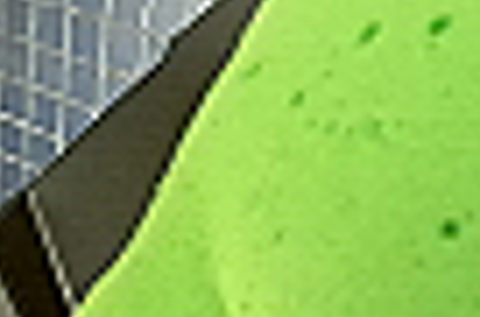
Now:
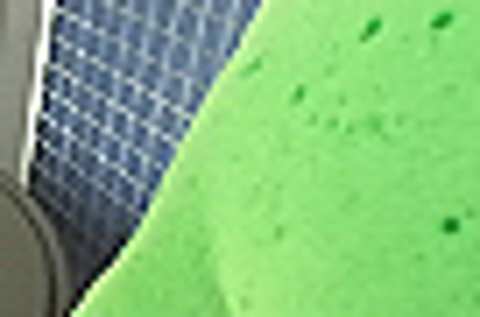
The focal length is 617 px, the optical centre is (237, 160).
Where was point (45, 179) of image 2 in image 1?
out of view
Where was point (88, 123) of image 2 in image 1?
out of view
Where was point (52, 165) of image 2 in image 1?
out of view
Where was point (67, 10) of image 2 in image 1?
out of view
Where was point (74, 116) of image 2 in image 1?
out of view
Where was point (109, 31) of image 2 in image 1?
out of view
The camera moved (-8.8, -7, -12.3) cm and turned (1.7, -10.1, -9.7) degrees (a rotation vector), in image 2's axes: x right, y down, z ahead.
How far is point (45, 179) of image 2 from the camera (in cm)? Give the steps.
Match in image 1: out of view, so can't triangulate
Depth by eye ≈ 124.3 cm
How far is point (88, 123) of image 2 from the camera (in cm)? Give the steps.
Match in image 1: out of view, so can't triangulate
Depth by eye ≈ 112.9 cm
